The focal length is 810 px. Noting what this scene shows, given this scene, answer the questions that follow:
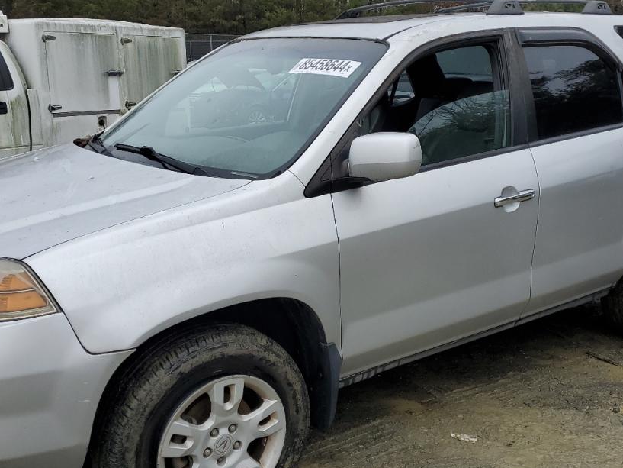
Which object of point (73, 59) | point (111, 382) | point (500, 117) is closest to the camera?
point (111, 382)

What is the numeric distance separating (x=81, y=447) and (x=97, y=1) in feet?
120

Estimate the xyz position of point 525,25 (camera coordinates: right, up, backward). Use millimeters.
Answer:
(1023, 997, -3863)

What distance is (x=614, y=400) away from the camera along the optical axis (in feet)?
13.0

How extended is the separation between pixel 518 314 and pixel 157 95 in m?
2.06

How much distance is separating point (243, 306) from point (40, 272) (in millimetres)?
794

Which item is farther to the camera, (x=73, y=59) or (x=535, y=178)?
(x=73, y=59)

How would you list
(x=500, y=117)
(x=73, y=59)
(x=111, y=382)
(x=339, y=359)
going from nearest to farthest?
1. (x=111, y=382)
2. (x=339, y=359)
3. (x=500, y=117)
4. (x=73, y=59)

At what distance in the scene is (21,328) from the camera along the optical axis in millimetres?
2359

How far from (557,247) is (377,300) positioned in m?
1.12

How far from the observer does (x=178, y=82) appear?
4044 millimetres

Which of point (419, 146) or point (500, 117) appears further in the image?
point (500, 117)

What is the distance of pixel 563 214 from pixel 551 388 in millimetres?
953

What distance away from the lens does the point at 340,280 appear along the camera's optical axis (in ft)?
9.87

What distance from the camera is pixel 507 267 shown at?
3595 millimetres

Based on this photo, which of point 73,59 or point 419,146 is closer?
point 419,146

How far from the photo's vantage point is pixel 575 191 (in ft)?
12.4

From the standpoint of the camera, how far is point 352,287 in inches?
120

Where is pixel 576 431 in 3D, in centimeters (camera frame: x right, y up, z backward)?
(119, -89, -364)

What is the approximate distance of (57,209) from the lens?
277 cm

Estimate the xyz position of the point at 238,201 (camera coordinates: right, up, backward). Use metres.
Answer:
(-0.25, 0.11, -2.80)

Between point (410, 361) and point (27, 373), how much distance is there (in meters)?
1.69

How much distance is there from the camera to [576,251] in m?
3.89
